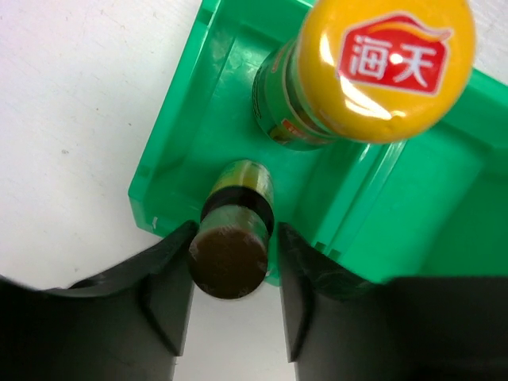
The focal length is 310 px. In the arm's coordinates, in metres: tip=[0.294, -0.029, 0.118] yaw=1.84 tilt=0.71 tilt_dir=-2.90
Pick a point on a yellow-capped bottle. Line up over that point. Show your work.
Yellow-capped bottle: at (371, 71)
Going straight down, the gripper lands at: (236, 228)
Gap right in the picture ~ 0.027 m
Gap up in the picture ~ 0.055 m
Picture right, in the arm's axes = (cos(yaw), sin(yaw)) = (cos(1.84), sin(1.84)) = (-0.266, 0.964)
Picture up, in the arm's axes = (-sin(yaw), cos(yaw)) = (-0.964, -0.266)
Move = gap right * picture right + gap up * picture up = 0.027 * (-0.266, 0.964) + 0.055 * (-0.964, -0.266) = (-0.060, 0.011) m
Goal = tip + move = (0.294, -0.029) + (-0.060, 0.011) = (0.234, -0.018) m
Distance to move = sqrt((-0.060)**2 + 0.011**2) = 0.061 m
Lined up to begin with (within 0.02 m)? 0.061 >= 0.02, so no
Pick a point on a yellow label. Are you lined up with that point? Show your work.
Yellow label: at (248, 178)
Going straight down, the gripper lands at: (236, 228)
Gap right in the picture ~ 0.006 m
Gap up in the picture ~ 0.021 m
Picture right, in the arm's axes = (cos(yaw), sin(yaw)) = (cos(1.84), sin(1.84)) = (-0.266, 0.964)
Picture up, in the arm's axes = (-sin(yaw), cos(yaw)) = (-0.964, -0.266)
Move = gap right * picture right + gap up * picture up = 0.006 * (-0.266, 0.964) + 0.021 * (-0.964, -0.266) = (-0.022, 0.000) m
Goal = tip + move = (0.294, -0.029) + (-0.022, 0.000) = (0.272, -0.029) m
Distance to move = sqrt((-0.022)**2 + 0.000**2) = 0.022 m
Lined up (within 0.02 m)? 0.022 >= 0.02, so no
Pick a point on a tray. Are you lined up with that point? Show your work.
Tray: at (413, 206)
Going straight down, the gripper lands at: (236, 228)
Gap right in the picture ~ 0.143 m
Gap up in the picture ~ -0.012 m (measured in the arm's xy plane; from this camera angle, the point appears above the landing spot)
Picture right, in the arm's axes = (cos(yaw), sin(yaw)) = (cos(1.84), sin(1.84)) = (-0.266, 0.964)
Picture up, in the arm's axes = (-sin(yaw), cos(yaw)) = (-0.964, -0.266)
Move = gap right * picture right + gap up * picture up = 0.143 * (-0.266, 0.964) + (-0.012) * (-0.964, -0.266) = (-0.026, 0.141) m
Goal = tip + move = (0.294, -0.029) + (-0.026, 0.141) = (0.268, 0.112) m
Distance to move = sqrt((-0.026)**2 + 0.141**2) = 0.143 m
Lined up (within 0.02 m)? 0.143 >= 0.02, so no
